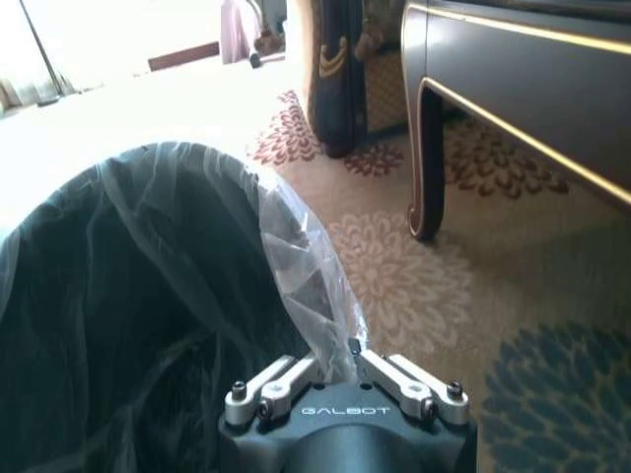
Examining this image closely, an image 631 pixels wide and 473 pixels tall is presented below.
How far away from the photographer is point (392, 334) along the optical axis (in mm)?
634

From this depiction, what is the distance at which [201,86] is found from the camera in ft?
7.954

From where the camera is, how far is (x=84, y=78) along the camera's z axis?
3.088 meters

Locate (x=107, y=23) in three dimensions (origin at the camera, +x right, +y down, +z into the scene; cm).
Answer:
(-195.4, -153.8, 298.3)

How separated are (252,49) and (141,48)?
4.541 ft

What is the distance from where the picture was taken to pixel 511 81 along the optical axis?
0.422 metres

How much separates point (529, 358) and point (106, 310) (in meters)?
0.621

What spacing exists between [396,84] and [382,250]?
55.3cm

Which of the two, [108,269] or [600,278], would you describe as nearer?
[108,269]

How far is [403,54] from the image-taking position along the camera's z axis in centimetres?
70.2

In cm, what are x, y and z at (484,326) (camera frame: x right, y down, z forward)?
(31.7, 11.9, 61.1)

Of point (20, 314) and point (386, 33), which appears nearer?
point (20, 314)

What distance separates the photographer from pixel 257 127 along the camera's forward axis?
5.161ft

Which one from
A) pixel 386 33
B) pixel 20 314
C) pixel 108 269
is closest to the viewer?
pixel 20 314

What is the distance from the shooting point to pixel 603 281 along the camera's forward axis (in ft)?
2.087

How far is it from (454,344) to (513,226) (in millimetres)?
346

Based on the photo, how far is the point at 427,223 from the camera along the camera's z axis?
2.504 feet

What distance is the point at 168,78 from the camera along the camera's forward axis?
9.381ft

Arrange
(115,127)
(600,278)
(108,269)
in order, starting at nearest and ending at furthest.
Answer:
(108,269) < (600,278) < (115,127)

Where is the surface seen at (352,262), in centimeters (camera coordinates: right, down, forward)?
(8.5, 3.6, 79.8)

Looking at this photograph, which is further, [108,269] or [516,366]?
[516,366]

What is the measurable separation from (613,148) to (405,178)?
0.722 m

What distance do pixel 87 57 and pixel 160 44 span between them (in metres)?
0.657
